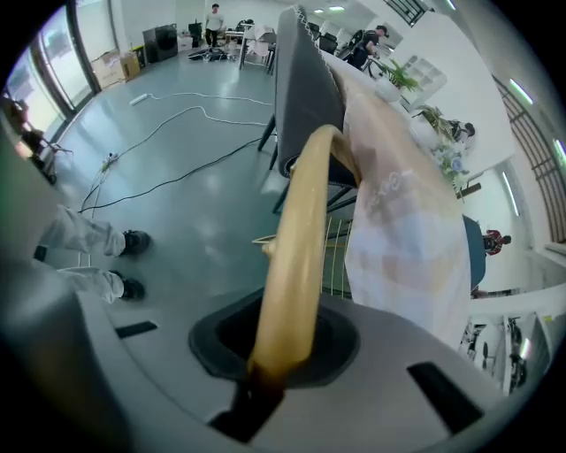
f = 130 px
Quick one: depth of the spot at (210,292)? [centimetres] 61
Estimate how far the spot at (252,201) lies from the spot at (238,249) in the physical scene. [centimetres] 31
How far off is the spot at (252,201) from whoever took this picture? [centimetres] 82
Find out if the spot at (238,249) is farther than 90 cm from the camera no
